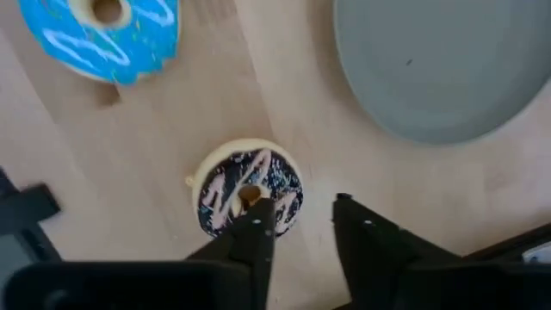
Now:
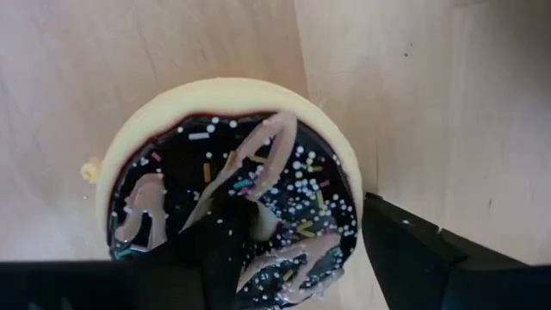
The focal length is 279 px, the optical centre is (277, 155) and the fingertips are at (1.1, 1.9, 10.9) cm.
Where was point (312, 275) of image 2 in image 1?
[288, 214]
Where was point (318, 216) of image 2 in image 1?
[285, 185]
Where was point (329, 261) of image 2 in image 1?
[294, 206]
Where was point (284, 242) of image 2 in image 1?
[275, 199]
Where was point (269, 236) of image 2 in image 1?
[269, 197]
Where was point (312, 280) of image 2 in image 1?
[288, 217]
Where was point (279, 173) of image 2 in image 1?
[267, 170]
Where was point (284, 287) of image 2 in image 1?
[278, 223]
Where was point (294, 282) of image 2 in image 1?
[282, 220]
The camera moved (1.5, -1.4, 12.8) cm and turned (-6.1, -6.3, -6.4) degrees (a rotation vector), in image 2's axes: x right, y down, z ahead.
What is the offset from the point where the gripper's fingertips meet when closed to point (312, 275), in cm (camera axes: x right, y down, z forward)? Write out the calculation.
In image 1: (288, 214)
Lens distortion: small
Corrected for the turn = (288, 214) rotated by (6.1, 6.3, 6.4) degrees = (314, 187)
Disparity in y = 187 - 275 = -88 px
Pixels from centre = 187 - 155 = 32 px
Depth = (focal length × move down - pixels from centre × move ahead) / disparity = (279 × (-1.4) - 32 × 12.8) / (-88) = (-390.6 - 409.6) / (-88) = -800.2 / (-88) = 9.1 cm
Right of the camera = (x - centre x) × depth / focal length = (312 - 277) × 9.1 / 279 = 1.1 cm
Down from the camera = (y - centre y) × depth / focal length = (275 - 155) × 9.1 / 279 = 3.9 cm
From the fingertips = (right, down, depth) - fingertips = (1.1, 3.9, 9.1) - (1.1, 1.9, 10.9) = (0.0, 2.0, -1.8) cm
Between the fingers? maybe
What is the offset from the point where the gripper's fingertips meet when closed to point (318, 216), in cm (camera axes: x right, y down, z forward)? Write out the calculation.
In image 1: (285, 185)
Lens distortion: too large to triangulate
Depth ≈ 9.0 cm
Right of the camera = (x - centre x) × depth / focal length = (318 - 277) × 9.0 / 279 = 1.3 cm
Down from the camera = (y - centre y) × depth / focal length = (216 - 155) × 9.0 / 279 = 2.0 cm
From the fingertips = (right, down, depth) - fingertips = (1.3, 2.0, 9.0) - (1.1, 1.9, 10.9) = (0.2, 0.1, -1.9) cm
Between the fingers? yes
